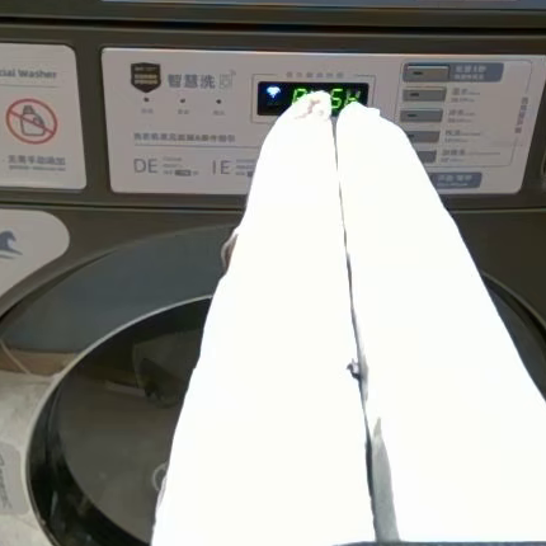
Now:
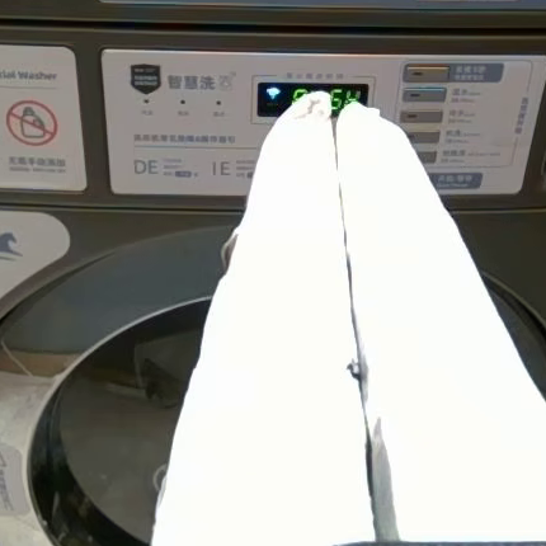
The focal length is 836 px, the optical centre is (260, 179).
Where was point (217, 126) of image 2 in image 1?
[217, 125]
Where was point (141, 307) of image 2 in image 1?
[140, 306]
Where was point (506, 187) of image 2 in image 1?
[505, 186]
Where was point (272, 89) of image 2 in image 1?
[272, 88]
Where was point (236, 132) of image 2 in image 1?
[236, 131]
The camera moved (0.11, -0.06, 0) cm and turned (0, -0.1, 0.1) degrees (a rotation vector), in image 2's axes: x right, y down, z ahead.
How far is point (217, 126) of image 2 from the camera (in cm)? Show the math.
Match in image 1: (217, 125)
Lens distortion: small
Corrected for the turn = (217, 125) rotated by (0, 0.1, -0.1) degrees = (218, 125)
Disparity in x = 218 − 217 = 1 px, too small to triangulate
Estimated depth ≈ 52.8 cm
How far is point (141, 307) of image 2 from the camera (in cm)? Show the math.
Match in image 1: (140, 306)
Lens distortion: small
Corrected for the turn = (140, 306) rotated by (0, 0.1, -0.1) degrees = (142, 306)
Disparity in x = 142 − 141 = 1 px, too small to triangulate
Estimated depth ≈ 61.8 cm
